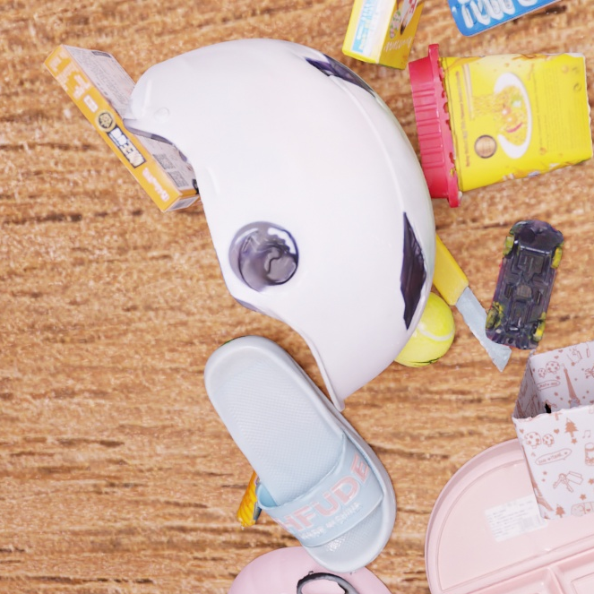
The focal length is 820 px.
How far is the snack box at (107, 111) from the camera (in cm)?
69.0
